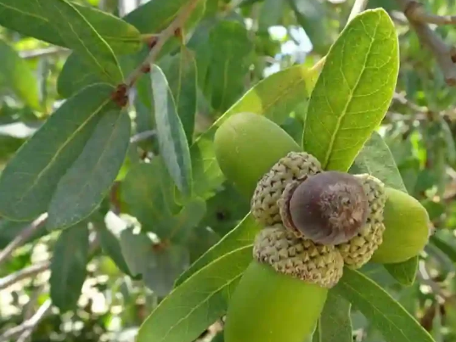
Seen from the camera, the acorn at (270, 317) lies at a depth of 0.165 m.
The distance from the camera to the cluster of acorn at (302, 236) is 0.167 m.
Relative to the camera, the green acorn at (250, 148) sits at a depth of 0.174 m.
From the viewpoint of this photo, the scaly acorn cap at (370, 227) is 0.168 m away.
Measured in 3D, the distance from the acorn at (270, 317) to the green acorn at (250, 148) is 0.032 m.
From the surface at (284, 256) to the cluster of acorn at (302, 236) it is 0.005 m.
